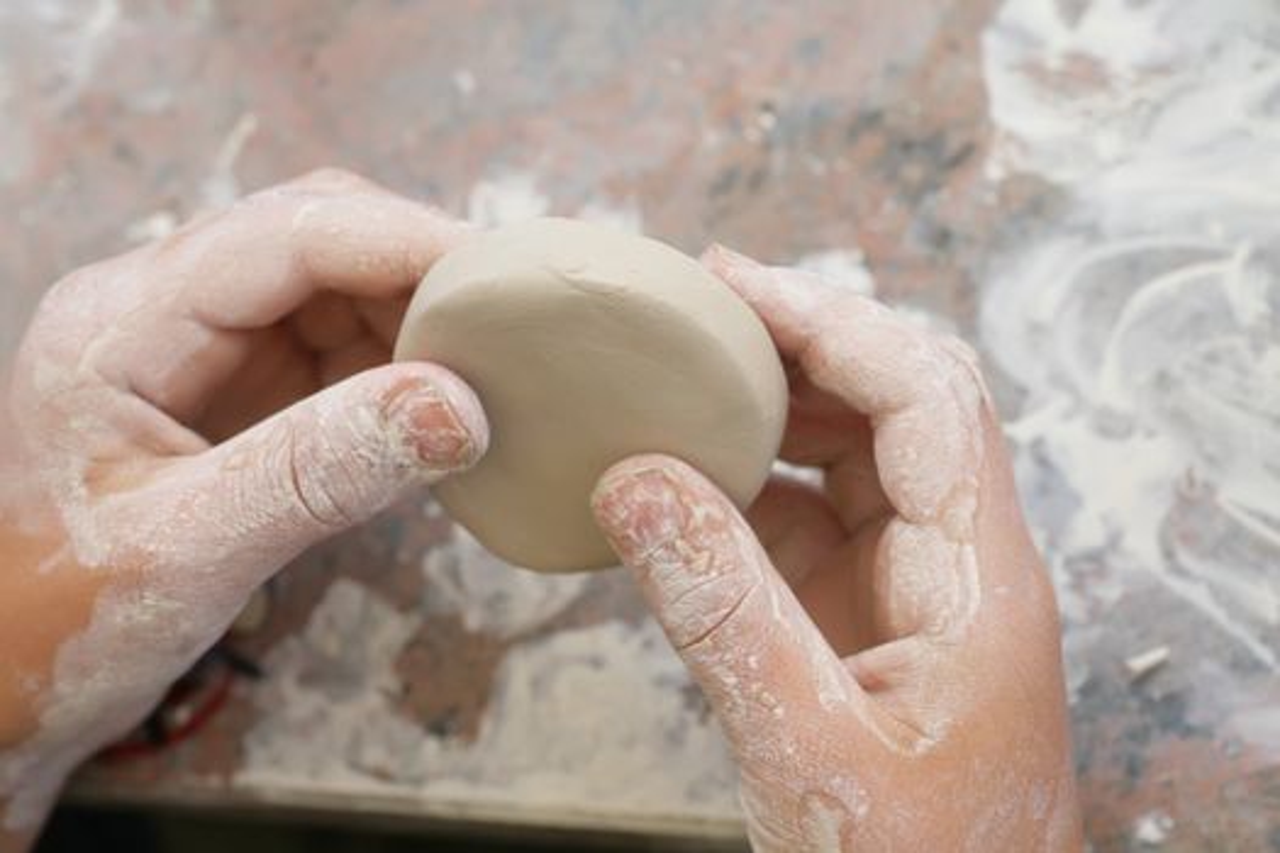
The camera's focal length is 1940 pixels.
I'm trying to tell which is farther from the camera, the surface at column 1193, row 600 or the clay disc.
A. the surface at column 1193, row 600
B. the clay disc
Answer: A
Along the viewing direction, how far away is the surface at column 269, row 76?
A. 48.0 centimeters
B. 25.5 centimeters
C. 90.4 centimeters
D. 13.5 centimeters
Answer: A
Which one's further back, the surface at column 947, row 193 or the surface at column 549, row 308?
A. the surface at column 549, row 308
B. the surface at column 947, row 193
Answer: B
